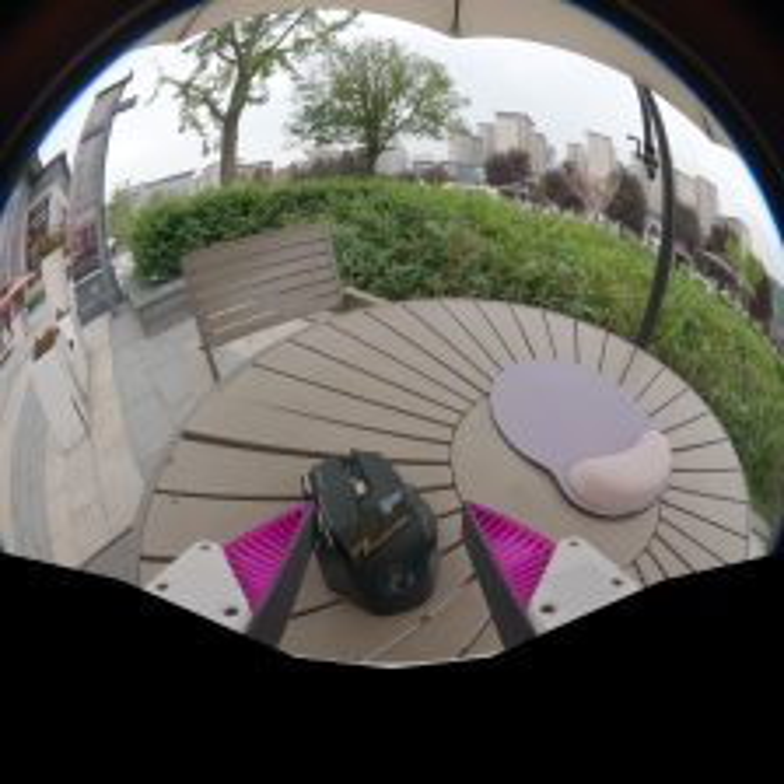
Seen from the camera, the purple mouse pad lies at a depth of 0.302 m.
